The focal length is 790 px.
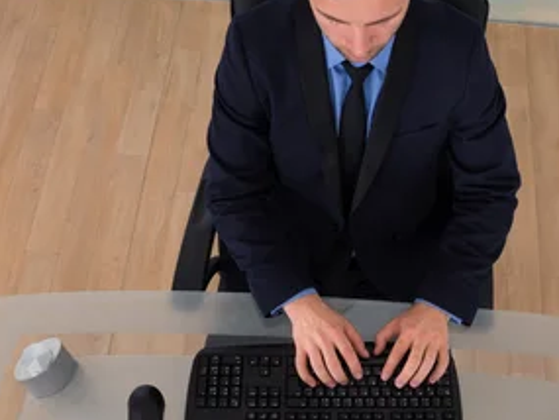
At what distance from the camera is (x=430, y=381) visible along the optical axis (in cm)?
129

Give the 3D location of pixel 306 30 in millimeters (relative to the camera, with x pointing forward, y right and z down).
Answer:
(1341, 48, -302)

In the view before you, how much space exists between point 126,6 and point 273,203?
1626mm

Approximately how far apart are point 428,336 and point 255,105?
20.1 inches

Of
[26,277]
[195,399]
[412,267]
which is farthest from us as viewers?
[26,277]

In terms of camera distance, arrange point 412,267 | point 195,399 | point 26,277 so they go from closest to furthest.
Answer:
1. point 195,399
2. point 412,267
3. point 26,277

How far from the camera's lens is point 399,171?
1483mm

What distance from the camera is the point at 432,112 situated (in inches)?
54.5

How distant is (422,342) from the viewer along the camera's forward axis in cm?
131

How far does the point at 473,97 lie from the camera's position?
4.50 feet

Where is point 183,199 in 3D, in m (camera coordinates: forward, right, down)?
(2.55, -0.30, -0.03)

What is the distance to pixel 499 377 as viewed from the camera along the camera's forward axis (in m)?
1.34

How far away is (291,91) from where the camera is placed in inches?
54.4

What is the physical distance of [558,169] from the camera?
253 centimetres

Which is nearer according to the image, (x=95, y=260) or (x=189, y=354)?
(x=189, y=354)

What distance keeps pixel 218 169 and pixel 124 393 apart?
0.44 metres

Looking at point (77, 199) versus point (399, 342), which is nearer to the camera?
point (399, 342)

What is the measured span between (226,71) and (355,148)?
27 cm

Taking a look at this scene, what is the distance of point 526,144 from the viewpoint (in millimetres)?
2583

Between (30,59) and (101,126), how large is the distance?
1.27 ft

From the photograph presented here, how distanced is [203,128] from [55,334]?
4.26 ft

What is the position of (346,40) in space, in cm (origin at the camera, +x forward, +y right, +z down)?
(121, 10, -26)

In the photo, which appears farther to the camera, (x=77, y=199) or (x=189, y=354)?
(x=77, y=199)
